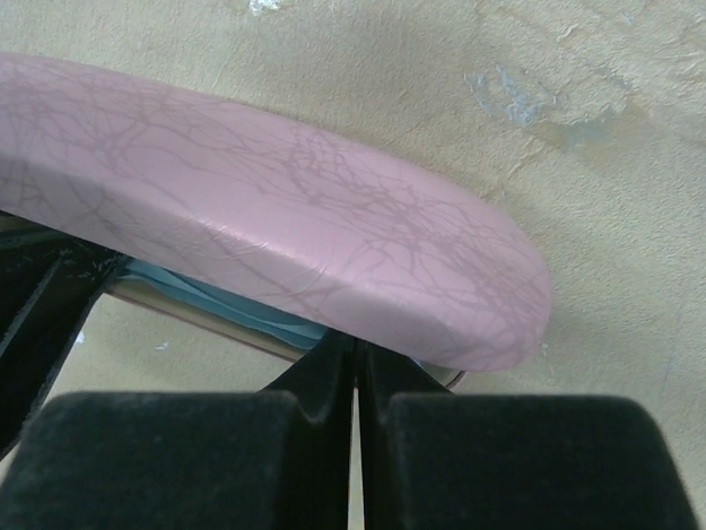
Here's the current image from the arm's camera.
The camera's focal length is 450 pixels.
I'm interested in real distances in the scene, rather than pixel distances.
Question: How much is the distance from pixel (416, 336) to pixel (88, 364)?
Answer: 16.4 centimetres.

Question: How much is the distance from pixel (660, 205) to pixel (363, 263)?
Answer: 11.2 centimetres.

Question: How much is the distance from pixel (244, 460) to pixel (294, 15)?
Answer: 14.4 centimetres.

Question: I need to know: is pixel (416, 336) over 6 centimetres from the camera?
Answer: Yes.

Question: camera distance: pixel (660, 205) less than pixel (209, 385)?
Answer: Yes.

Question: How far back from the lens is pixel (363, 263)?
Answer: 7.1 centimetres.

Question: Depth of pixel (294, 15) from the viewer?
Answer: 14.1 centimetres.

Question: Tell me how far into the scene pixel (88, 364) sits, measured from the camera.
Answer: 18.2 centimetres.

